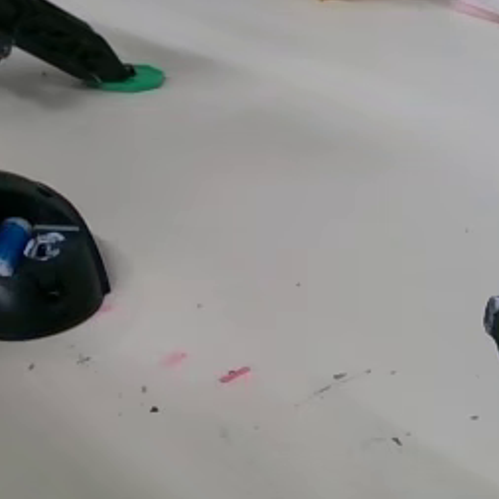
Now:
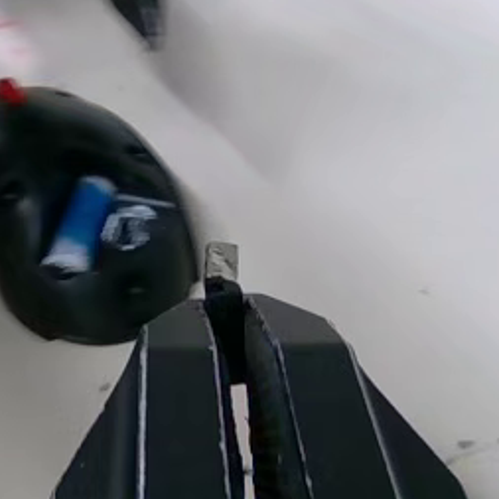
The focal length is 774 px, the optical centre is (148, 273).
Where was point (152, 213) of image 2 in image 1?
[64, 237]
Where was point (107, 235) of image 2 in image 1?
[27, 253]
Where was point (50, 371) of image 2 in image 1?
out of view
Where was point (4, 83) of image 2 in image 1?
out of view
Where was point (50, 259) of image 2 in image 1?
out of view
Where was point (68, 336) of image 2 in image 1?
out of view
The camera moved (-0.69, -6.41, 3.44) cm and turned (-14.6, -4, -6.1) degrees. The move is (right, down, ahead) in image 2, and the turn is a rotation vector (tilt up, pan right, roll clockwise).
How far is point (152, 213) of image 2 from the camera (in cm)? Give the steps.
Same point in image 1: (64, 237)
Lens distortion: small
Corrected for the turn = (64, 237) rotated by (14.6, 4, 6.1) degrees = (131, 27)
Disparity in y = 27 - 213 = -186 px
Pixels from centre = 27 - 273 = -246 px
Depth = (focal length · move down - pixels from centre · move ahead) / disparity = (774 · (-6.41) - (-246) · 3.44) / (-186) = (-4961.34 - (-846.24)) / (-186) = -4115.1 / (-186) = 22.1 cm
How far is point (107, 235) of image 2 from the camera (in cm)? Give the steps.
Same point in image 1: (27, 253)
Lens distortion: small
Corrected for the turn = (27, 253) rotated by (14.6, 4, 6.1) degrees = (92, 41)
Disparity in y = 41 - 235 = -194 px
Pixels from centre = 41 - 273 = -232 px
Depth = (focal length · move down - pixels from centre · move ahead) / disparity = (774 · (-6.41) - (-232) · 3.44) / (-194) = (-4961.34 - (-798.08)) / (-194) = -4163.26 / (-194) = 21.5 cm
